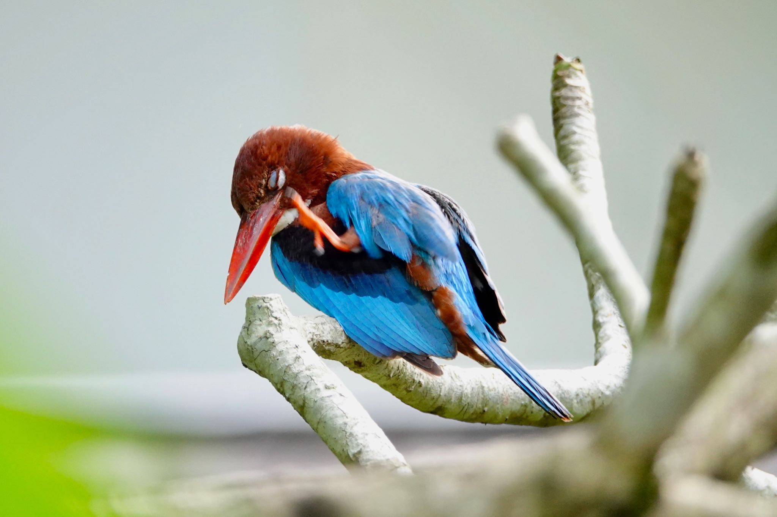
estimated depth of the bird: 0.532 m.
the spot at (272, 140) depth estimate: 0.581 m.
the spot at (308, 403) distance from viewpoint: 0.443 m.
the spot at (302, 146) distance from viewpoint: 0.583 m.
viewer distance to the spot at (718, 348): 0.254 m.
3D distance between the bird at (370, 253) and the spot at (718, 348): 0.292 m.
Euclidean the spot at (302, 146)–the spot at (272, 140): 0.016 m.
